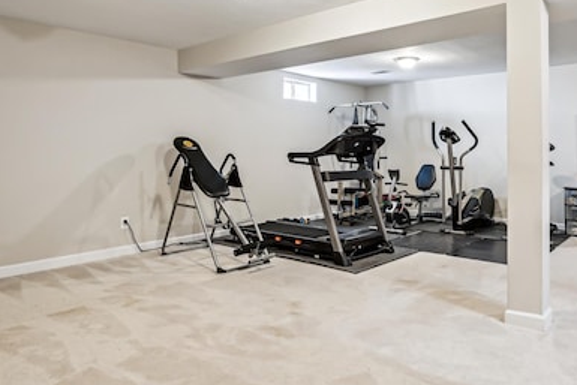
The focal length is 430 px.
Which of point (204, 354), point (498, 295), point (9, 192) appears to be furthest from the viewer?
point (9, 192)

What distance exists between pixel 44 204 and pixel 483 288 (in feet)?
14.1

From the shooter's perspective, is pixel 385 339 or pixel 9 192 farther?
pixel 9 192

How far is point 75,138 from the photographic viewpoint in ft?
16.0

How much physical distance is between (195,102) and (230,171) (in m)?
1.06

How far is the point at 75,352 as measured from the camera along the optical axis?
8.93 ft

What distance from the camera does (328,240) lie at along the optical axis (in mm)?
4737

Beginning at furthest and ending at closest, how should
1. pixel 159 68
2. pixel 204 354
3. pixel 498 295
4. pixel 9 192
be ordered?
pixel 159 68 > pixel 9 192 > pixel 498 295 > pixel 204 354

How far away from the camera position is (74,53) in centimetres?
481

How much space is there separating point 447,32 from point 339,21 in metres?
0.95

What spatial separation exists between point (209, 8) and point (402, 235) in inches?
145

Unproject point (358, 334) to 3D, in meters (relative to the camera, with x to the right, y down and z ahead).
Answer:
(0.45, 0.88, 2.76)

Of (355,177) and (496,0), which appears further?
(355,177)

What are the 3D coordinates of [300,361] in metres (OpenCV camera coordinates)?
(0.08, 0.91, 2.45)

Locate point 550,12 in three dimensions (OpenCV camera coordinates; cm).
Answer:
(188, -128, 282)

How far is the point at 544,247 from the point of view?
2.69 m

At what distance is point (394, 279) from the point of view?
153 inches

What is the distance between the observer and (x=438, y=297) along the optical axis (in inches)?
133

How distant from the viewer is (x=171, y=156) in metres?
5.69

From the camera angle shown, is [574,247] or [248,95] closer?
[574,247]

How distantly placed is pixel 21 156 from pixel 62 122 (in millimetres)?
508

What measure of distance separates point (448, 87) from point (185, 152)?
4.77 meters

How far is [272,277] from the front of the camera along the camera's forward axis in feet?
13.5
